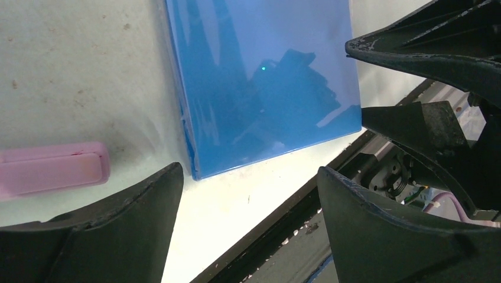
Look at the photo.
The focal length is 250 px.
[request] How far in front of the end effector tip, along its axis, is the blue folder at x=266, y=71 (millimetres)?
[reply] 73 mm
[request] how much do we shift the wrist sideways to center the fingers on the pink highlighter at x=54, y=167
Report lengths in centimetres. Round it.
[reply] 9 cm to the left
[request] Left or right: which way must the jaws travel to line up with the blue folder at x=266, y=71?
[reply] right
